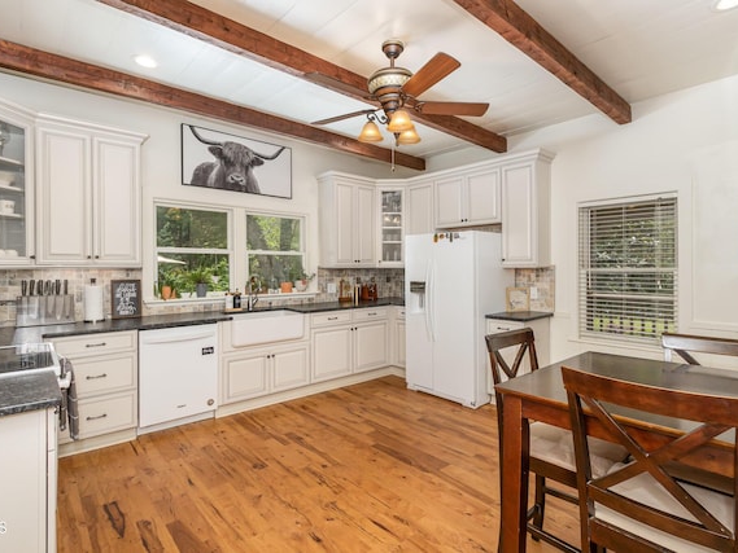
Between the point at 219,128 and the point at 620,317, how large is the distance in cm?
429

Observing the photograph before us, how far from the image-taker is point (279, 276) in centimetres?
479

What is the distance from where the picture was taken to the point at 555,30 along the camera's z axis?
2.49m

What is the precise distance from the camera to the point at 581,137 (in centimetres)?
394

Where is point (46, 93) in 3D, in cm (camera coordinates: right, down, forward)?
(-253, -144, 329)

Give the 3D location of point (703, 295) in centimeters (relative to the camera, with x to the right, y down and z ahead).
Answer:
(270, 16, 324)

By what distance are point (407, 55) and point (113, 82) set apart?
2194mm

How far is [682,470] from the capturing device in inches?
62.7

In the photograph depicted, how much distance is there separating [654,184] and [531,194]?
1007 millimetres

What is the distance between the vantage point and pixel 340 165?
529 cm

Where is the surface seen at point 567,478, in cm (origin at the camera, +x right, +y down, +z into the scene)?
(79, 81, 162)

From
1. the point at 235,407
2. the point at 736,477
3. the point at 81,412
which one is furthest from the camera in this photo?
the point at 235,407

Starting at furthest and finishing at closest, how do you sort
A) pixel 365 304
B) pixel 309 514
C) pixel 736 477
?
pixel 365 304
pixel 309 514
pixel 736 477

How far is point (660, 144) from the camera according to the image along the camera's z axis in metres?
3.45

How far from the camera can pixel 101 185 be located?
3.33 meters

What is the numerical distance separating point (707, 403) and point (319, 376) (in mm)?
3628

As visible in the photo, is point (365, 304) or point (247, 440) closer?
point (247, 440)

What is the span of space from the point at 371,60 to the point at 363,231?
7.94 ft

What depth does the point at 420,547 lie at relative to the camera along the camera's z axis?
1.97m

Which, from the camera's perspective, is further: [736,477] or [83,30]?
[83,30]

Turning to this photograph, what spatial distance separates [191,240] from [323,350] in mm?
1737

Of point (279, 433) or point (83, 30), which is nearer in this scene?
point (83, 30)

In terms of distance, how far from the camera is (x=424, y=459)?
2.88m
